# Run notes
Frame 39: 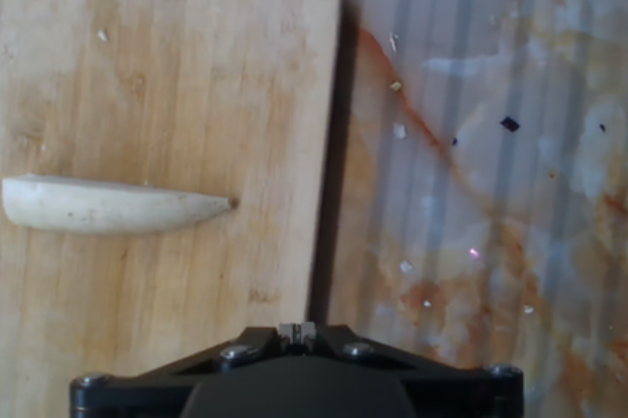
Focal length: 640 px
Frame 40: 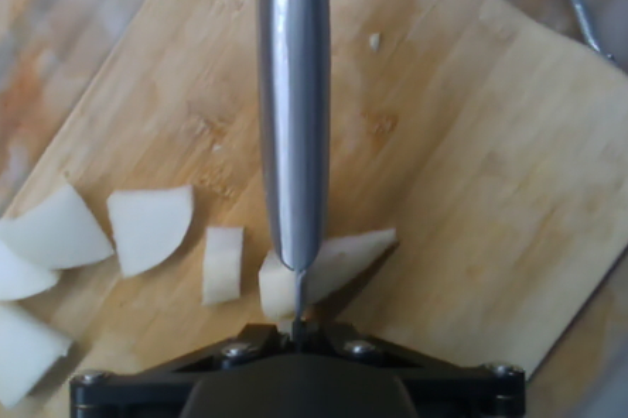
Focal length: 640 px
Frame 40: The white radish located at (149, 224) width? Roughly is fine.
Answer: Roughly 31 mm
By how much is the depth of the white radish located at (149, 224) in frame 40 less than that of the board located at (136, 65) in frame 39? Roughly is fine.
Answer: 139 mm
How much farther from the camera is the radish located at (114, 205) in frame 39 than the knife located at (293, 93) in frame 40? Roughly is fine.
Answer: 234 mm
